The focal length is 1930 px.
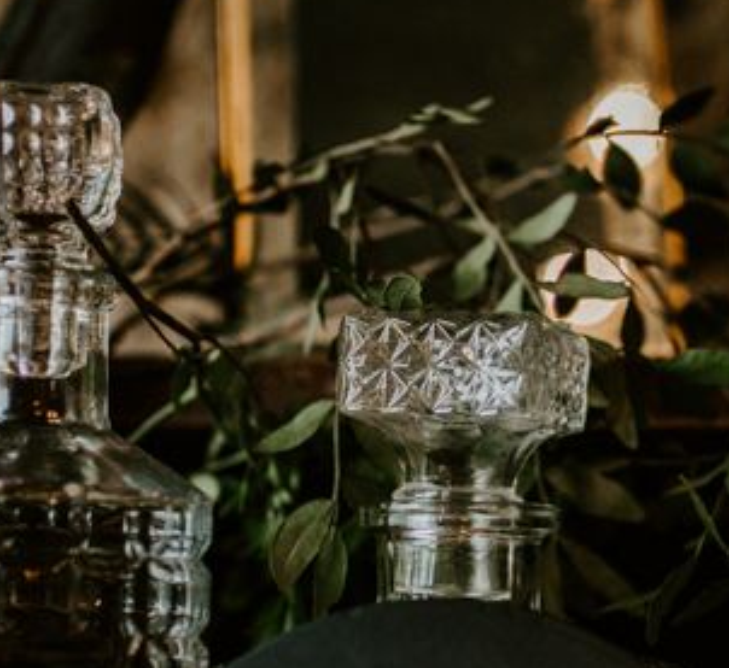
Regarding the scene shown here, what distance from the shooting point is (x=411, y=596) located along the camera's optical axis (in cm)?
68

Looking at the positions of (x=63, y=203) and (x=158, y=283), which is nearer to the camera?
(x=63, y=203)

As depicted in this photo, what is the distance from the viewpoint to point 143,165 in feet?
3.70

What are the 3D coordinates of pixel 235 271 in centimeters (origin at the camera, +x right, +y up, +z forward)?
(-6, 3, 94)

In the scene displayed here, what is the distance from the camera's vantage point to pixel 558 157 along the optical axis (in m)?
1.00

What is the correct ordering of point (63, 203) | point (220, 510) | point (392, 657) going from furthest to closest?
point (220, 510) > point (63, 203) > point (392, 657)

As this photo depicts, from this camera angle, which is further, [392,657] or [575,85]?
[575,85]

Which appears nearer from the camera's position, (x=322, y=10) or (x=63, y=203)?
(x=63, y=203)

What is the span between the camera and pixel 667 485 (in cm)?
91

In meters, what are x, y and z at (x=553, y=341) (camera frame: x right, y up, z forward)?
(0.07, 0.00, 0.68)

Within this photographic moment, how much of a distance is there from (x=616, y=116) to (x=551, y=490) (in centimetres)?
19

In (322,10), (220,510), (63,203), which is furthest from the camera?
(322,10)

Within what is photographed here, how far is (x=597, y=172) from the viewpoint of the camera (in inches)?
38.9

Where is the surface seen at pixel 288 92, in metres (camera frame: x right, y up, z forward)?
(-0.04, 0.12, 1.00)

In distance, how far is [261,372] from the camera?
89 cm

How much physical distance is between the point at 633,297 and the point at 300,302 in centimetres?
19

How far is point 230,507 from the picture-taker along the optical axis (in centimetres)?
83

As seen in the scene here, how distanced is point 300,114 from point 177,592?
1.19ft

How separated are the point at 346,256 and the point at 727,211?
219 mm

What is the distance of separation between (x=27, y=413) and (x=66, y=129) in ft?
0.34

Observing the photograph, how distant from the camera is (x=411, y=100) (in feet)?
3.34

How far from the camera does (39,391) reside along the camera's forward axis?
703 mm

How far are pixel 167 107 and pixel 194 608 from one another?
49 cm
